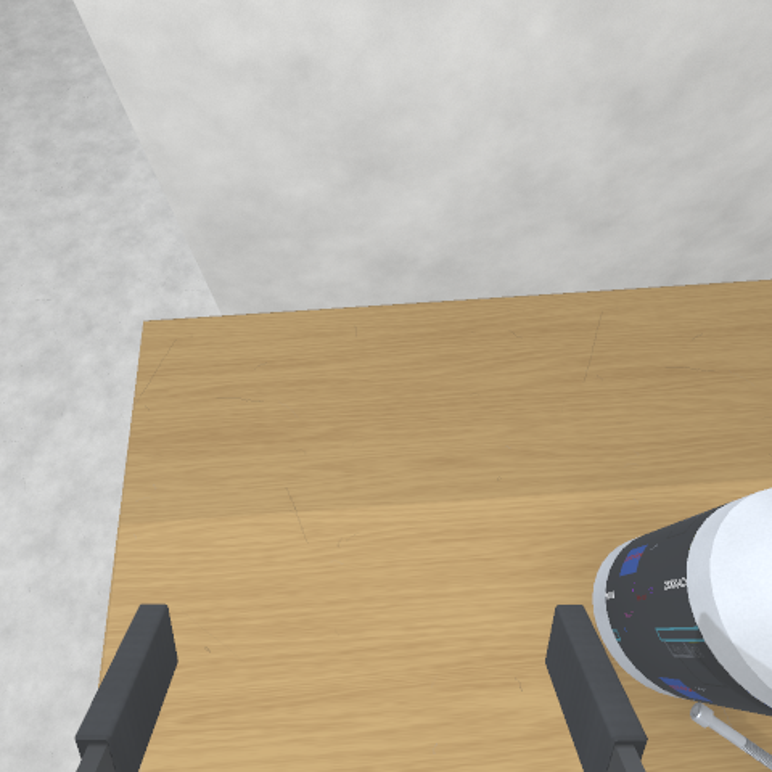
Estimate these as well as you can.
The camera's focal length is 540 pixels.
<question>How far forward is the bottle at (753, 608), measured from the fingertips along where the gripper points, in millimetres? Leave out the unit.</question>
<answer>24</answer>
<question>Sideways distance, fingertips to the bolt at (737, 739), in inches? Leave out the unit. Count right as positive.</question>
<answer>5.9</answer>
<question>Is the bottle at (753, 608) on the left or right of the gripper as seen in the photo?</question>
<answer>right</answer>
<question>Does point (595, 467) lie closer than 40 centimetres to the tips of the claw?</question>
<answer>Yes</answer>
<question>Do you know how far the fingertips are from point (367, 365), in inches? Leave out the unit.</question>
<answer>7.4</answer>
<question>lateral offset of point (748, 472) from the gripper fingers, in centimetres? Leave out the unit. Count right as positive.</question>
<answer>19.0</answer>
